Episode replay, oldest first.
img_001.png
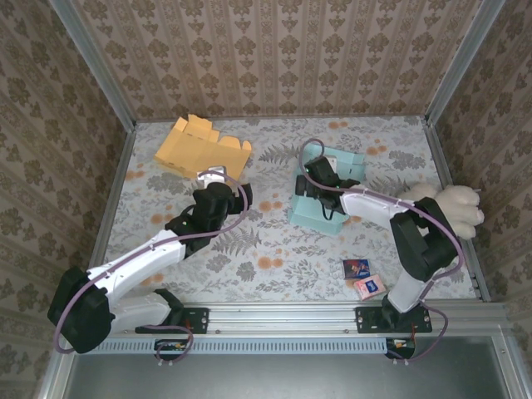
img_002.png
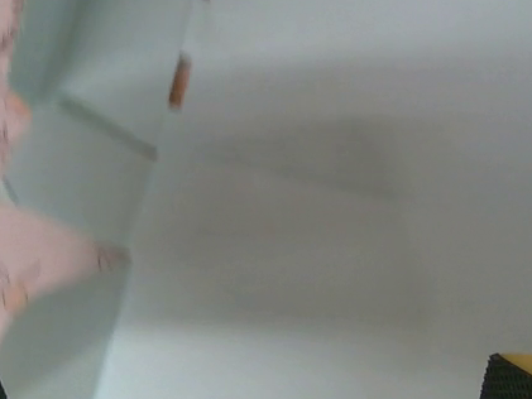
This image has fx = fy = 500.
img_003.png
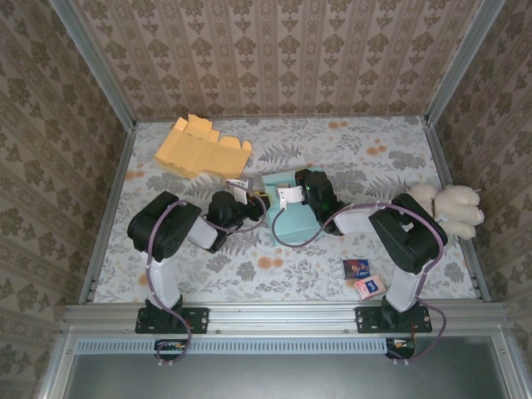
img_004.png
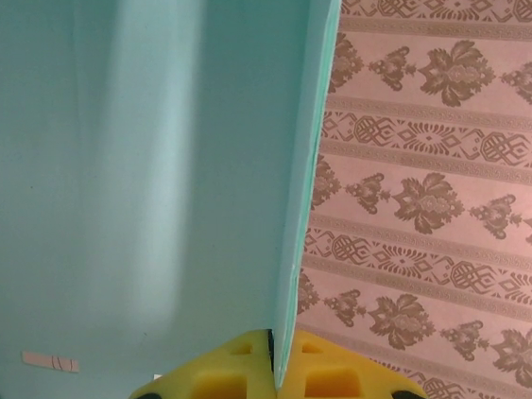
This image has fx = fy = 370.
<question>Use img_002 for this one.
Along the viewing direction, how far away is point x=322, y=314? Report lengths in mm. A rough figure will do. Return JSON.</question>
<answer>{"value_mm": 163}</answer>
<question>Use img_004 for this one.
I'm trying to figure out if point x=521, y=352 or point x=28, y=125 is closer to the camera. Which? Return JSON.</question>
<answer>{"value": "point x=28, y=125"}</answer>
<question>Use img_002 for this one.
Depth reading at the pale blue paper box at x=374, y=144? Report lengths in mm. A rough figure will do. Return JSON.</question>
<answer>{"value_mm": 176}</answer>
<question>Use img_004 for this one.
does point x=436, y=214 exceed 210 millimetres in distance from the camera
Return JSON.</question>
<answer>{"value": true}</answer>
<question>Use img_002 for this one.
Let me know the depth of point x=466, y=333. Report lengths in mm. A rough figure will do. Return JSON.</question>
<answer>{"value_mm": 159}</answer>
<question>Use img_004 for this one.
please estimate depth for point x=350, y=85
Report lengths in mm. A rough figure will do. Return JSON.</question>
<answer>{"value_mm": 430}</answer>
